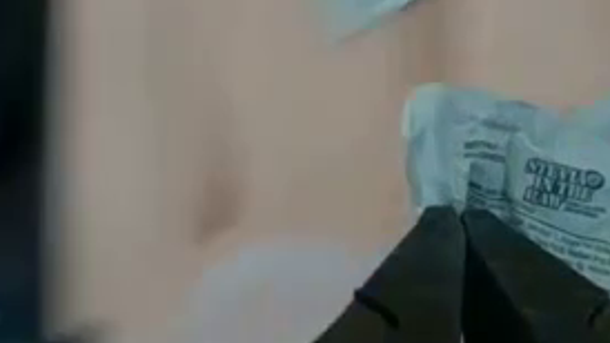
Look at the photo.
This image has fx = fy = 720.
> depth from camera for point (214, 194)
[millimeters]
Its depth is about 286 millimeters.
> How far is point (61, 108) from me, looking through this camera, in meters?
It's about 0.336 meters away.
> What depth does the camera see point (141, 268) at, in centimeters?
Point (141, 268) sits about 30.6 centimeters away.
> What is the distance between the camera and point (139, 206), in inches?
That's 12.1 inches.
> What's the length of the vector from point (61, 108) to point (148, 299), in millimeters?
Estimated: 98 millimeters.
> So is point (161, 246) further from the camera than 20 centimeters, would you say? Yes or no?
Yes
